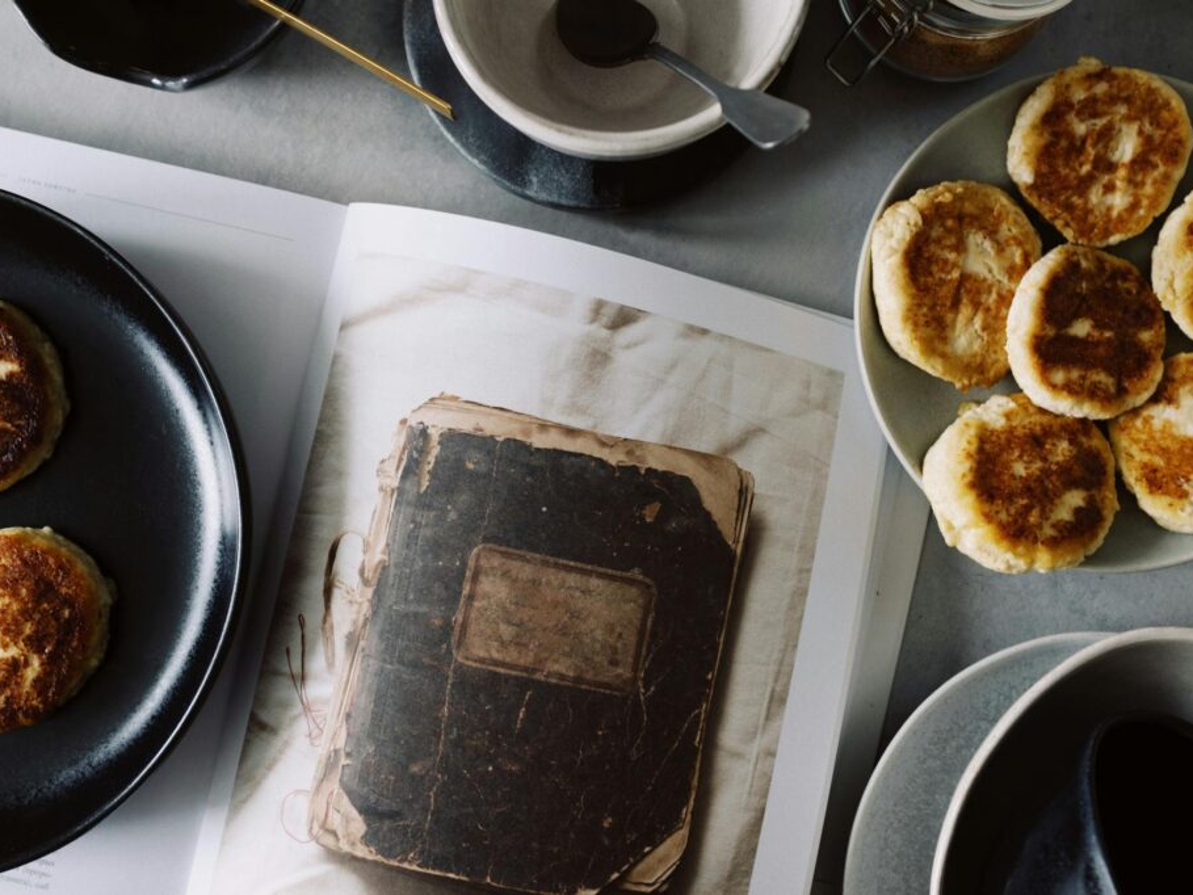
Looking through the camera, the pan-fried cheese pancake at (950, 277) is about 491 mm away.
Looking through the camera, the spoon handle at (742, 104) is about 452 mm away.
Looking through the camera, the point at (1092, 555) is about 498 mm away.
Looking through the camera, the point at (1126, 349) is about 490 mm away.
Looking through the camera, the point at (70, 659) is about 498 mm away.
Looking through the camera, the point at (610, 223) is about 525 mm away.
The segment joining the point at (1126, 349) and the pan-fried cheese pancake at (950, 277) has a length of 66 mm.
